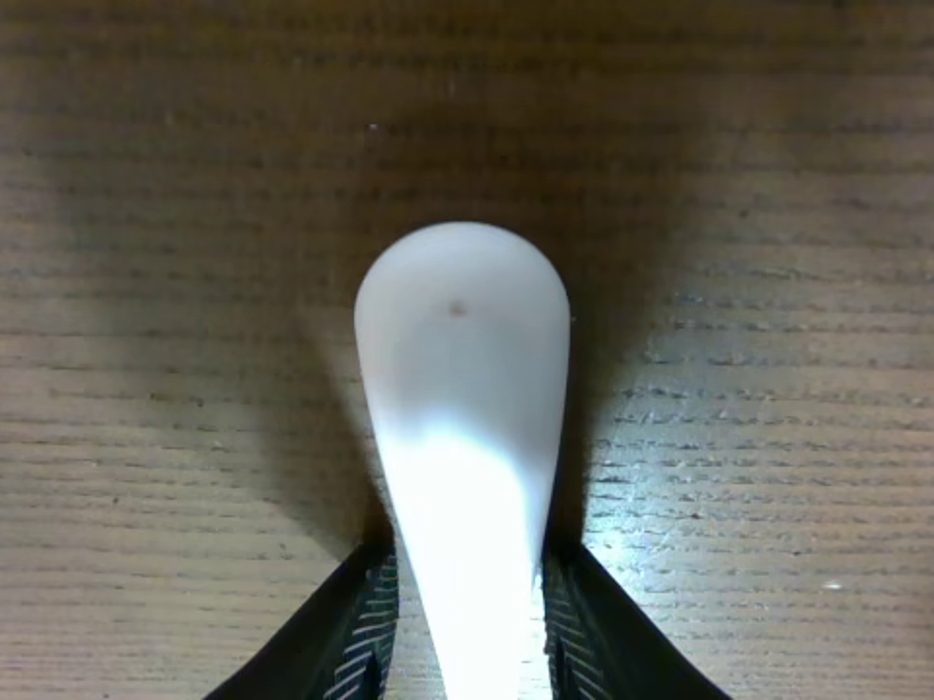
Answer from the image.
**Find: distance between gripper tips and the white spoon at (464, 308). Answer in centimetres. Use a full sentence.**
Right now, the white spoon is 4.9 cm from the gripper tips.

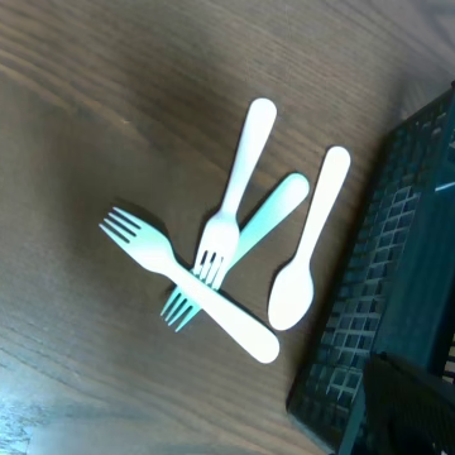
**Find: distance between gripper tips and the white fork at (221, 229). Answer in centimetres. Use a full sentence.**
Right now, the white fork at (221, 229) is 20.9 cm from the gripper tips.

